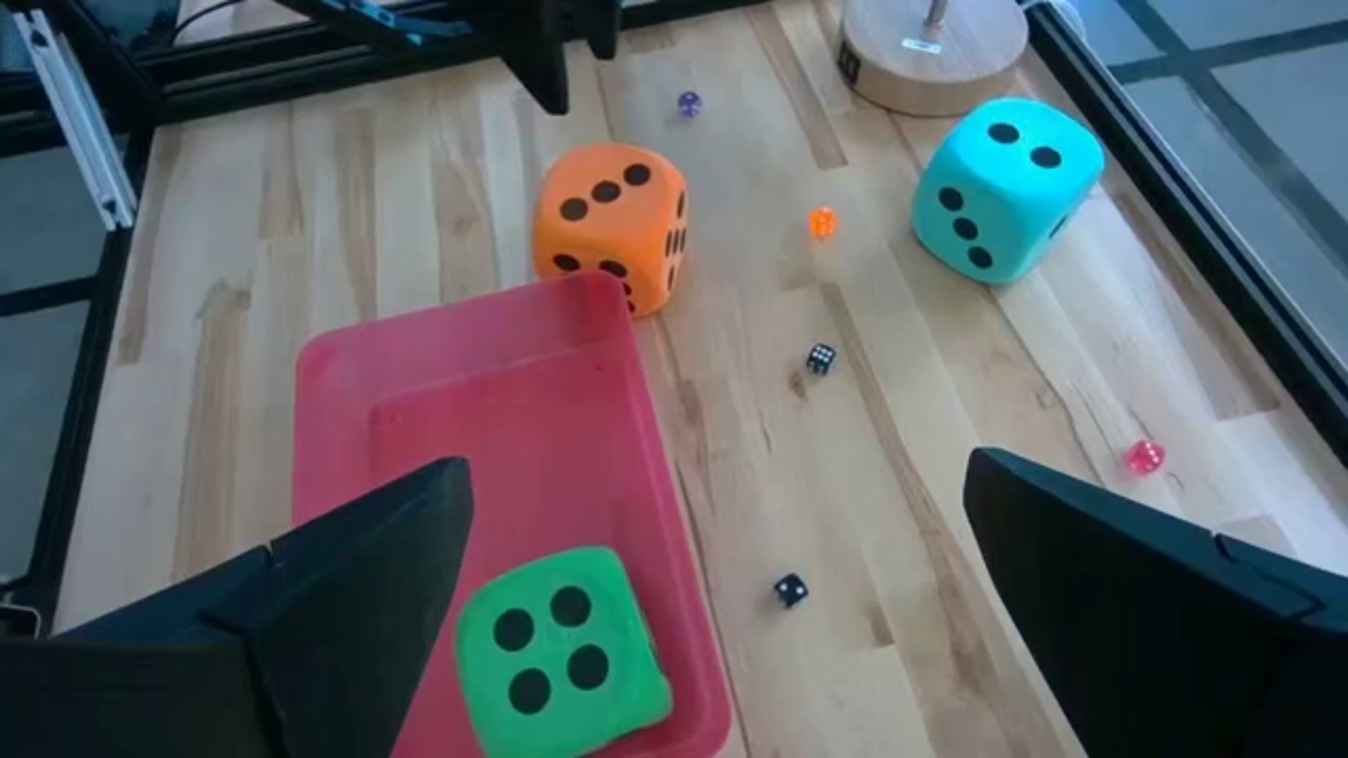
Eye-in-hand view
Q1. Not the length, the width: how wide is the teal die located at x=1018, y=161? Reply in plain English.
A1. 0.082 m or so.

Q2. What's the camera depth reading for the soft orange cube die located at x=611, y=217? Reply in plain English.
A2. Roughly 0.394 m from the viewpoint.

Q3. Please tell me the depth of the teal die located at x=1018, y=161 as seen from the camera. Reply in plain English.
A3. I'd say 0.394 m.

